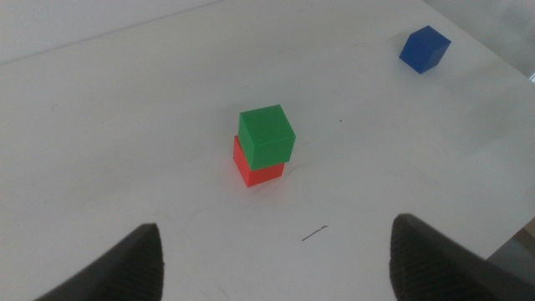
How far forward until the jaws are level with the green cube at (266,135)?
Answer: 301 millimeters
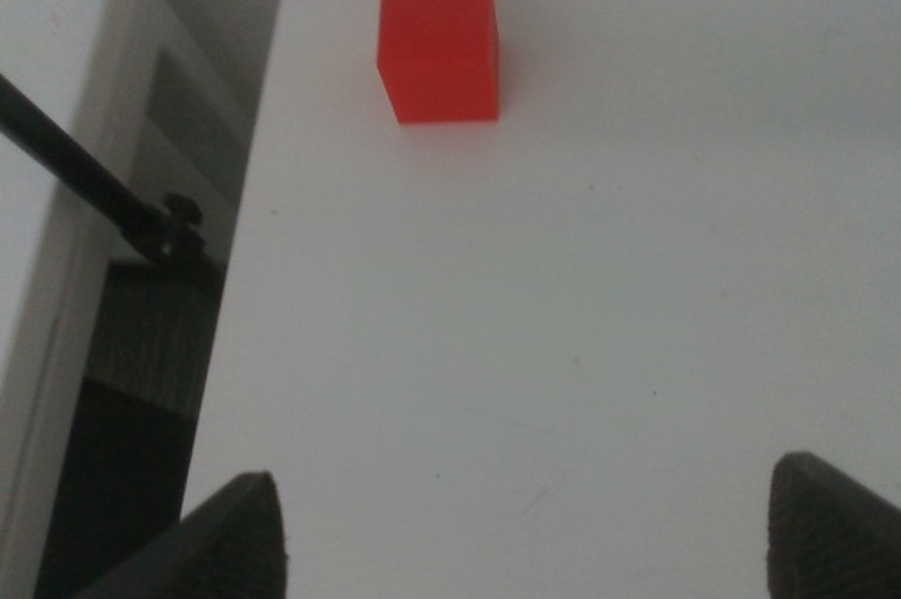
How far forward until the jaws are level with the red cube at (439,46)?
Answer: 286 millimeters
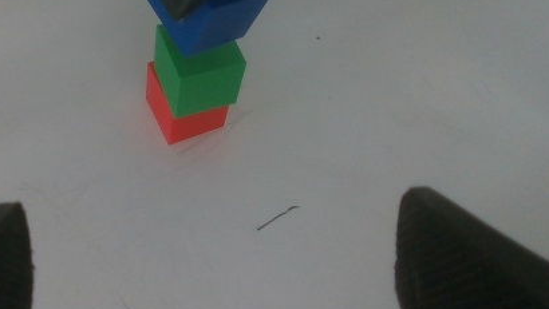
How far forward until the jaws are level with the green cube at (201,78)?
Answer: 293 millimeters
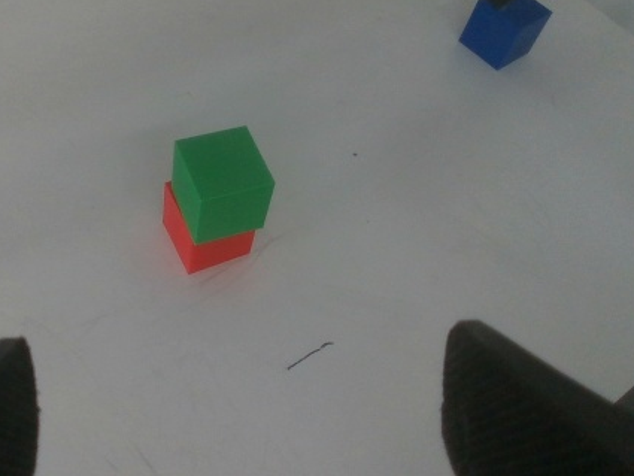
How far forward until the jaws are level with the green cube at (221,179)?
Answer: 299 millimeters
